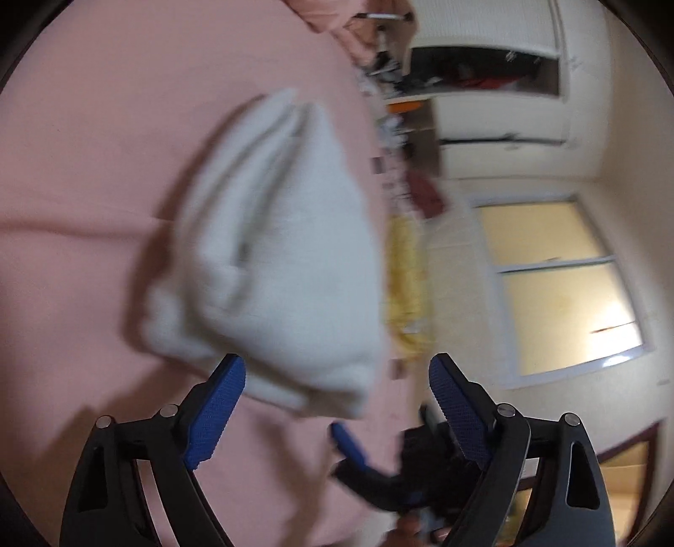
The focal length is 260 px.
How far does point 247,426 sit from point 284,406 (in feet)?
0.164

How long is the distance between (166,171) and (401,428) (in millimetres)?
924

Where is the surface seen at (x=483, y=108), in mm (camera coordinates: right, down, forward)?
(930, -1119, 1153)

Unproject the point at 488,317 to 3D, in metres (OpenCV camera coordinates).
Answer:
(0.718, 0.149, 1.070)

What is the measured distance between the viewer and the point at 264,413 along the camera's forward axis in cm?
18.3

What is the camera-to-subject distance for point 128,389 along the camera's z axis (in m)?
0.083

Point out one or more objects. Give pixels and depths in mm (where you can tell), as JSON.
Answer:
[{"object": "pink bed sheet", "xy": [84, 168]}, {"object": "folded white garment", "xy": [274, 252], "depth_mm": 111}]

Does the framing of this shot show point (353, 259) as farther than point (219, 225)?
Yes

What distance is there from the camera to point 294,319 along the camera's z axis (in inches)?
4.63

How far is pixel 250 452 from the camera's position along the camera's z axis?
6.12 inches

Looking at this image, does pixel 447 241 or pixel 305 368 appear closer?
pixel 305 368

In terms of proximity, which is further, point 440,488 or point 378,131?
point 378,131

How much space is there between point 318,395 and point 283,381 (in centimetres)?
6.1

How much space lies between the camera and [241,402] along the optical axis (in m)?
0.160

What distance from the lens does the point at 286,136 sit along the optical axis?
6.21 inches

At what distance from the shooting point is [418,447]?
231 millimetres

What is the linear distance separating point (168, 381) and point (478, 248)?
1502 millimetres

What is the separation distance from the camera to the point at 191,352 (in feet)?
0.342
